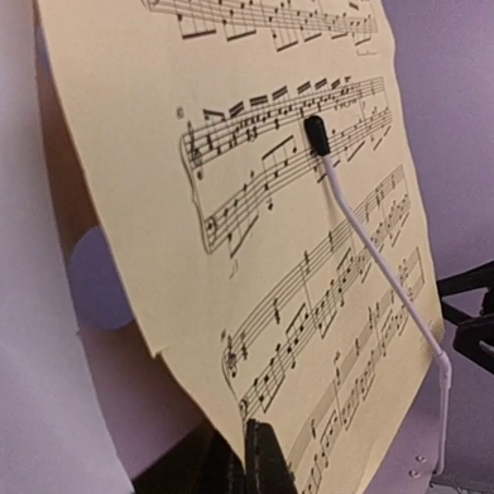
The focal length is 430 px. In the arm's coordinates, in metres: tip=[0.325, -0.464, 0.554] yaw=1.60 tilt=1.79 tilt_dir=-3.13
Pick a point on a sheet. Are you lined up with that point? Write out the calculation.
Sheet: at (200, 39)
Going straight down, the gripper lands at: (243, 440)
Error right in the image: about -0.004 m
Error up in the image: about 0.015 m
Image right, in the arm's axes = (cos(yaw), sin(yaw)) = (cos(1.60), sin(1.60)) = (-0.029, 1.000)
Image up, in the arm's axes = (-sin(yaw), cos(yaw)) = (-1.000, -0.029)
Move = error right * image right + error up * image up = -0.004 * (-0.029, 1.000) + 0.015 * (-1.000, -0.029) = (-0.015, -0.004) m
New position = tip + move = (0.325, -0.464) + (-0.015, -0.004) = (0.310, -0.468) m
Length of the move = sqrt((-0.015)^2 + (-0.004)^2) = 0.016 m
Lined up (within 0.02 m)? 0.016 < 0.02, so yes
